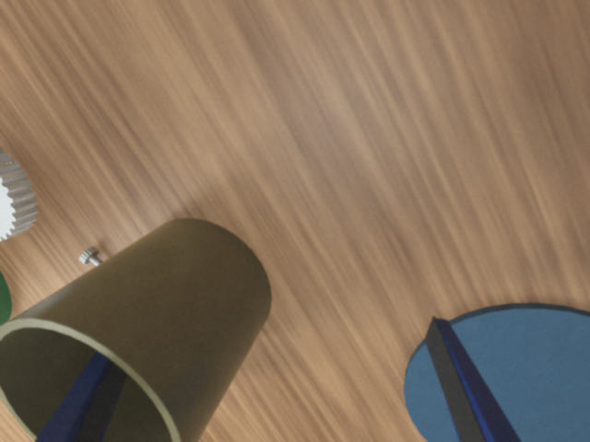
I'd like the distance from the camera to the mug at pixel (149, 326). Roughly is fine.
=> around 11 cm
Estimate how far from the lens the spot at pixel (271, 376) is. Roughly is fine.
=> around 19 cm
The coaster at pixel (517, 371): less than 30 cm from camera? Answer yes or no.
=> yes
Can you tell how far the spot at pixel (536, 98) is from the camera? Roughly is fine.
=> around 11 cm
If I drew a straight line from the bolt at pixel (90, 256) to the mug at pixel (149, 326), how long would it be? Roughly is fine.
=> around 10 cm
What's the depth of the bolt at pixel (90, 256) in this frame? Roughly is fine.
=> around 19 cm
